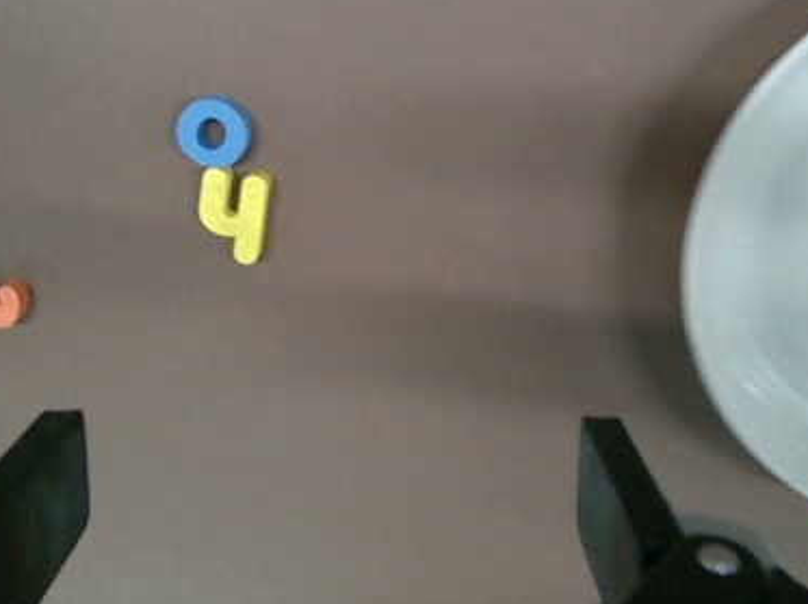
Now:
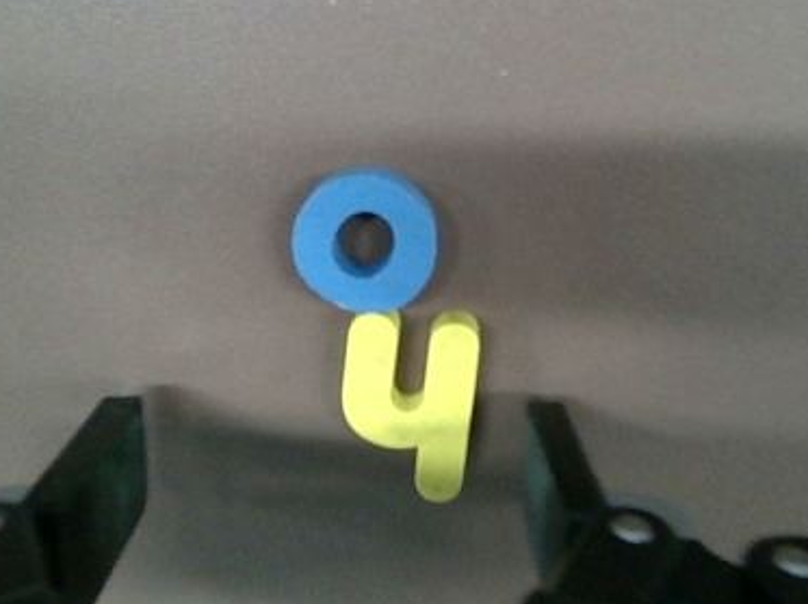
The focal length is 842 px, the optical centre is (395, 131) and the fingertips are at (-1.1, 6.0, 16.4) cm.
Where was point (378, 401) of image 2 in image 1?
[216, 212]
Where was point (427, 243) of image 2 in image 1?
[244, 136]
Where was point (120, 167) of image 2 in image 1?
[93, 86]
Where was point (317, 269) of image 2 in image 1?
[188, 145]
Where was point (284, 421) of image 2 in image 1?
[167, 215]
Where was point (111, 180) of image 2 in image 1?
[88, 93]
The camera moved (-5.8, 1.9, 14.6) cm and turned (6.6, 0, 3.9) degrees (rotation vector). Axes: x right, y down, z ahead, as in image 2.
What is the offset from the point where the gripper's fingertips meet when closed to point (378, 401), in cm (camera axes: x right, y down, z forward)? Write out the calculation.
Same point in image 1: (216, 212)
Lens distortion: small
With the camera's turn undone = (216, 212) rotated by (-6.6, 0, -3.9) degrees = (222, 324)
Shift in x = 222 − 378 = -156 px
Pixels from centre = 222 − 395 = -173 px
Depth = (focal length × move right − pixels from centre × move ahead) ÷ shift = (842 × (-5.8) − (-173) × 14.6) ÷ (-156) = (-4883.6 − (-2525.8)) ÷ (-156) = -2357.8 ÷ (-156) = 15.1 cm
Right of the camera = (x − centre x) × depth ÷ focal length = (378 − 395) × 15.1 ÷ 842 = -0.3 cm
Down from the camera = (y − centre y) × depth ÷ focal length = (401 − 131) × 15.1 ÷ 842 = 4.8 cm
From the fingertips = (right, down, depth) − fingertips = (-0.3, 4.8, 15.1) − (-1.1, 6.0, 16.4) = (0.8, -1.2, -1.3) cm
Is that point where the fingertips would close? maybe
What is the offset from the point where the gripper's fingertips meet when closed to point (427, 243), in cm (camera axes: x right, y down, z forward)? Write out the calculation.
Same point in image 1: (244, 136)
Lens distortion: small
With the camera's turn undone = (244, 136) rotated by (-6.6, 0, -3.9) degrees = (247, 244)
Shift in x = 247 − 427 = -180 px
Pixels from centre = 247 − 395 = -148 px
Depth = (focal length × move right − pixels from centre × move ahead) ÷ shift = (842 × (-5.8) − (-148) × 14.6) ÷ (-180) = (-4883.6 − (-2160.8)) ÷ (-180) = -2722.8 ÷ (-180) = 15.1 cm
Right of the camera = (x − centre x) × depth ÷ focal length = (427 − 395) × 15.1 ÷ 842 = 0.6 cm
Down from the camera = (y − centre y) × depth ÷ focal length = (243 − 131) × 15.1 ÷ 842 = 2.0 cm
From the fingertips = (right, down, depth) − fingertips = (0.6, 2.0, 15.1) − (-1.1, 6.0, 16.4) = (1.7, -4.0, -1.3) cm
Is that point where the fingertips would close? no
